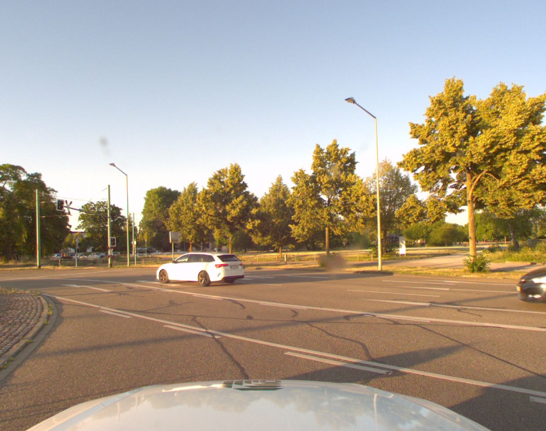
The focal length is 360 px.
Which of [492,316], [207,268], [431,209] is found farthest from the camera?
[431,209]

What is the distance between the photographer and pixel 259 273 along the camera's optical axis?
23.5m

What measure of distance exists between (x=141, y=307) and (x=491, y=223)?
164 ft

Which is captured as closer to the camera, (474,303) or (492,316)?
(492,316)

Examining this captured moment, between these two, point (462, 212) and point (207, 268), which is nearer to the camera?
point (207, 268)

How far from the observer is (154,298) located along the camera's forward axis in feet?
36.2

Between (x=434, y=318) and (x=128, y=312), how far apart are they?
23.1ft

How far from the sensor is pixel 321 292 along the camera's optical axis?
12.4m

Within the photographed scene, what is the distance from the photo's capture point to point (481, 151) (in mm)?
17496

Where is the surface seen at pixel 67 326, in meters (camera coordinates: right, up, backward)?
(-4.15, -2.21, -6.81)

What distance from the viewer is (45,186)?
1823 inches

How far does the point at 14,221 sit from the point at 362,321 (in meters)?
49.1

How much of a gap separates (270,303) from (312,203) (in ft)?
53.3

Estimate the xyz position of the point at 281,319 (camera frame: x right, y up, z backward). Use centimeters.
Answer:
(16, -221, -764)

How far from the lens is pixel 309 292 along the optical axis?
12444 millimetres

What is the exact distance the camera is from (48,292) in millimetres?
13038

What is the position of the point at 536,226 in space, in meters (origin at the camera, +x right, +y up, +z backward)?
(31.39, -1.45, -45.69)

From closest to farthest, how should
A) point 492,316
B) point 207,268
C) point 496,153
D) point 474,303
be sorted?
point 492,316 → point 474,303 → point 207,268 → point 496,153

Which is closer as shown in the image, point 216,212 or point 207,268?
point 207,268

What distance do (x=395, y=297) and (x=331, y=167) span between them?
16952 mm

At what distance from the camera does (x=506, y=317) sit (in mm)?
7932

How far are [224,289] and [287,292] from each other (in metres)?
2.59

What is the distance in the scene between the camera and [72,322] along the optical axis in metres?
7.22
